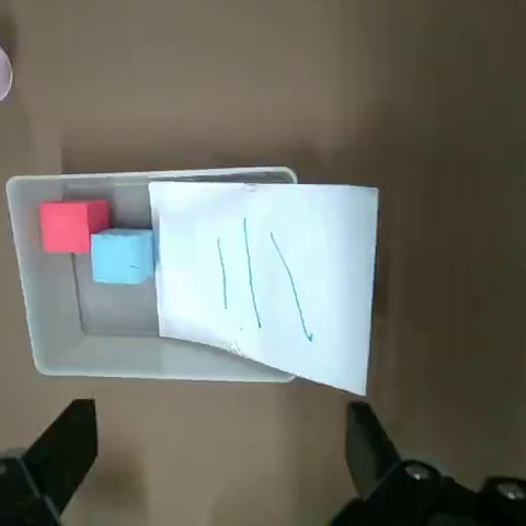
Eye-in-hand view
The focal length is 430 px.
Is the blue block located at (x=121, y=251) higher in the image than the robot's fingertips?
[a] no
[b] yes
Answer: [b]
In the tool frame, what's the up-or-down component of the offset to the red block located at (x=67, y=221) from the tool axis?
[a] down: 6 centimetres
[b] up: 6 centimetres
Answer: [b]
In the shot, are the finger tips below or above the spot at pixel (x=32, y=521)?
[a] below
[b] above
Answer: [b]
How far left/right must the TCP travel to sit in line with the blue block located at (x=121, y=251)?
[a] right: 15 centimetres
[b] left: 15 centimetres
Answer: [b]
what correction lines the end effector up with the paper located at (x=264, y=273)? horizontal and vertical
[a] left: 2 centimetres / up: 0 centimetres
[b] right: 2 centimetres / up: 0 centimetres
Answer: [b]
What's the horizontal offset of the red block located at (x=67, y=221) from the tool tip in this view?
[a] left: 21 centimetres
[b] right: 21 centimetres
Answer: [a]
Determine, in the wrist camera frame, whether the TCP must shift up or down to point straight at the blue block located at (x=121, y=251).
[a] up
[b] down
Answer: [a]
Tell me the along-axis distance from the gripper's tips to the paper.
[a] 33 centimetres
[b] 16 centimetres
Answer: [a]
